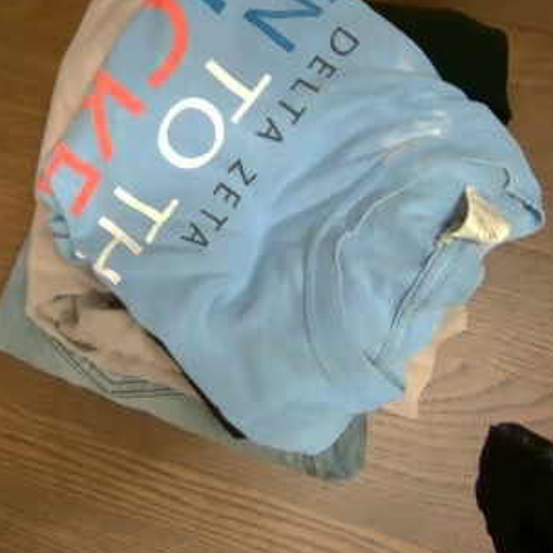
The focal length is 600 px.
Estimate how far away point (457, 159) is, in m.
0.30
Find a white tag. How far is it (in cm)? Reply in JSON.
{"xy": [484, 227], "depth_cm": 28.6}
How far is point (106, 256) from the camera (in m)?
0.33
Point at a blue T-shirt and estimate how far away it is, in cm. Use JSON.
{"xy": [285, 188], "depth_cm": 31.6}
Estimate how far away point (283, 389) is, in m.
0.32
